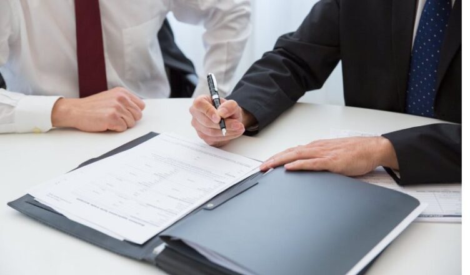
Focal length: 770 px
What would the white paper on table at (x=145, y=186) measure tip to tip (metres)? It measures roughly 0.35 m.
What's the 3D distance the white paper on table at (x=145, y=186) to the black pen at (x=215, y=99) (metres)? That's roughly 0.24 m.
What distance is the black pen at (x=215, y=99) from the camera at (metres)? 1.36 m or so.
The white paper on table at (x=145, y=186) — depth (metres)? I'd say 1.20 m.
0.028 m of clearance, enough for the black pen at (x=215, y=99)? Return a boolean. True
